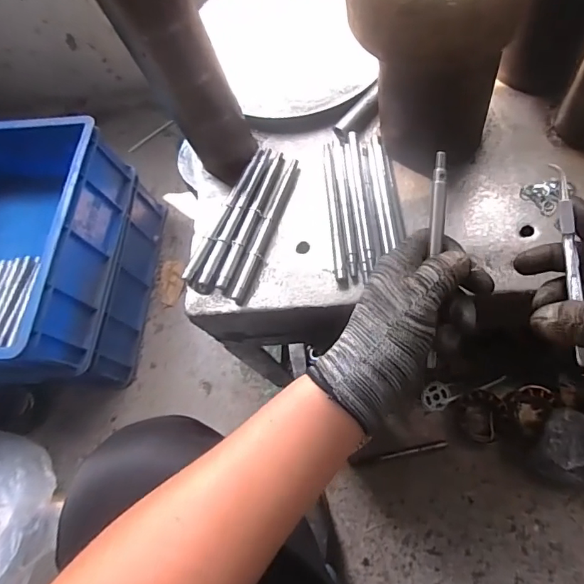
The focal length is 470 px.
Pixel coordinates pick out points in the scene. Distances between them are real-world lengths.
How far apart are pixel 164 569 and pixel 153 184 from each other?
0.933 m

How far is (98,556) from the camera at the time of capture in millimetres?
322

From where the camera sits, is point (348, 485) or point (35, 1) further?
point (35, 1)

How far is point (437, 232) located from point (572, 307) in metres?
0.109

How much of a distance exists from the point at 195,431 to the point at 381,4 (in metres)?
0.368

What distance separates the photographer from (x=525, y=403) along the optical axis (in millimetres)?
758

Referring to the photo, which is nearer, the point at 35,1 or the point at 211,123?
the point at 211,123

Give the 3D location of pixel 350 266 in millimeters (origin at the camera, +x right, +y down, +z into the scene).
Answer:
(60, -27, 444)

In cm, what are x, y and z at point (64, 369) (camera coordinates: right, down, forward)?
(-34.0, 11.0, 81.3)

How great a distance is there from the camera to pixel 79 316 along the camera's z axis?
2.638 feet

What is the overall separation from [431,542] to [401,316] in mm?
598

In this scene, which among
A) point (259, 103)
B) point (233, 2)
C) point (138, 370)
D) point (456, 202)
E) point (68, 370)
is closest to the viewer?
point (456, 202)

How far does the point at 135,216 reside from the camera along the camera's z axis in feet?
3.174

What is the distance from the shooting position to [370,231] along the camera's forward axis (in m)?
0.448

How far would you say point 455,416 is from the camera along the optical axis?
77.2 cm

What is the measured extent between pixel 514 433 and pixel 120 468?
589 millimetres

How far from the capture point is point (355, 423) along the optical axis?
12.71 inches

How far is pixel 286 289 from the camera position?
18.32 inches

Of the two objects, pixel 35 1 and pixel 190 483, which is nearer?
pixel 190 483

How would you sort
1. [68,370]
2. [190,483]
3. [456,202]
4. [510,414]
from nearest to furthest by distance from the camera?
[190,483] < [456,202] < [510,414] < [68,370]

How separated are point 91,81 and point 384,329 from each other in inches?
43.73

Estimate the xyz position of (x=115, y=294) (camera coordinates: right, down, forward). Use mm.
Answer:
(-296, -5, 886)

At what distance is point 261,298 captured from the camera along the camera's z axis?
1.534ft
